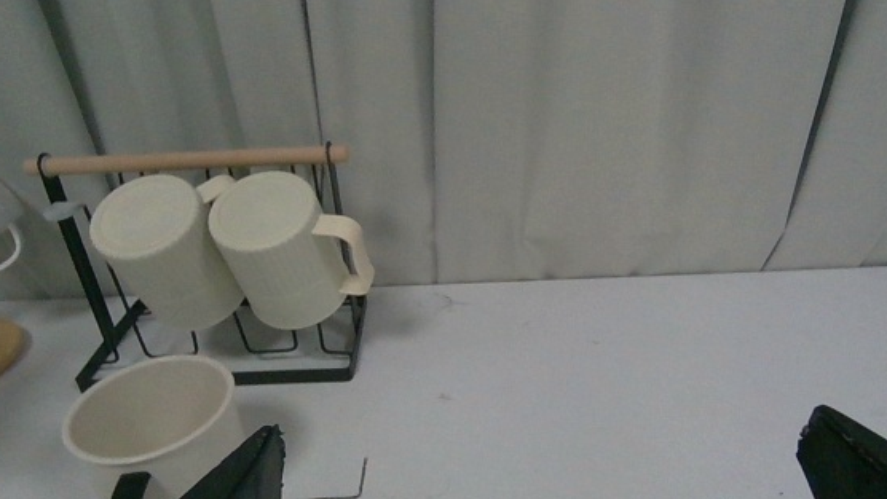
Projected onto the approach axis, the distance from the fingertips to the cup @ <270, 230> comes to 31 cm.
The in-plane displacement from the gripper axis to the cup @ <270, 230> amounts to 14 cm left and 11 cm down.
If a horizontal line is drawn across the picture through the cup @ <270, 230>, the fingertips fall below it.
